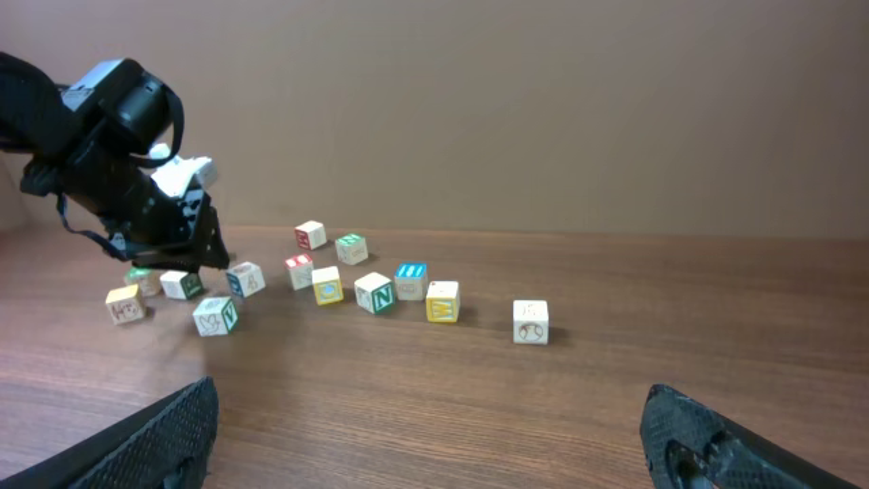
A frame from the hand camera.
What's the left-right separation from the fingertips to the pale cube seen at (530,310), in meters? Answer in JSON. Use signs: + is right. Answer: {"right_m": 0.088}
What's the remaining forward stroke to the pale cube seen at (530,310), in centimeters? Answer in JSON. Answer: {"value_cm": 26.6}
